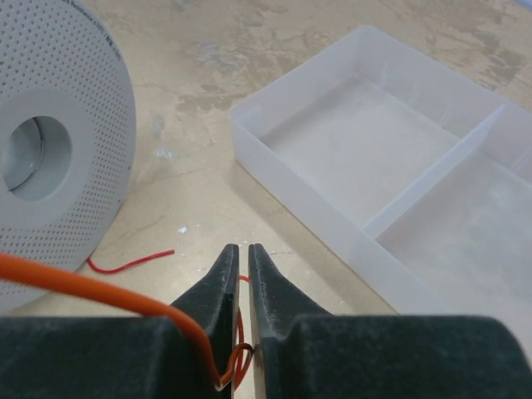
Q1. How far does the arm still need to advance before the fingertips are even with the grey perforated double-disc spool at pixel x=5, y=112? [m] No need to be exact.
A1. Roughly 0.08 m.

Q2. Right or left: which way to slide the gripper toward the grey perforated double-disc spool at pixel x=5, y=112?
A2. Looks like left.

